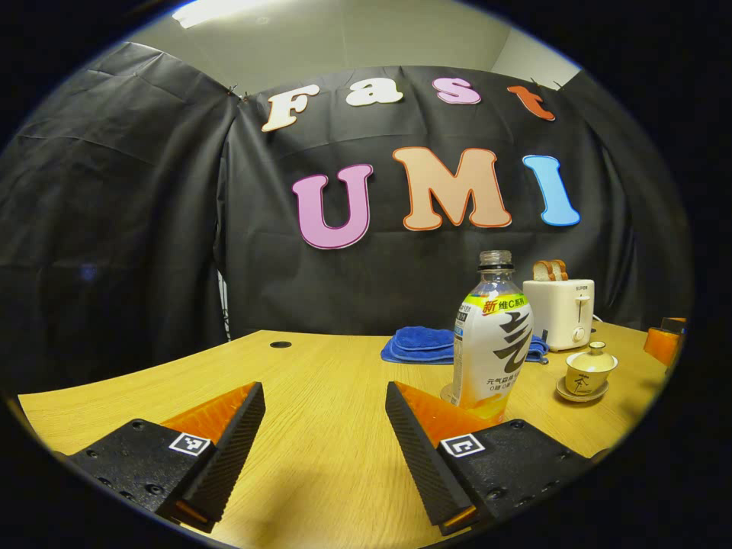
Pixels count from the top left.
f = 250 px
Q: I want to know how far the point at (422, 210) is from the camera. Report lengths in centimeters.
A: 65.0 cm
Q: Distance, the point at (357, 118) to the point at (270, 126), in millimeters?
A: 332 mm
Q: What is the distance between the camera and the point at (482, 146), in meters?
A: 0.616 m
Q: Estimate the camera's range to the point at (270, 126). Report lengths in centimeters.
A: 70.4 cm
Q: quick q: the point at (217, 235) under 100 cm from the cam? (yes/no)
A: Yes
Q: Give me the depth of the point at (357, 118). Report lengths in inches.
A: 26.5 in
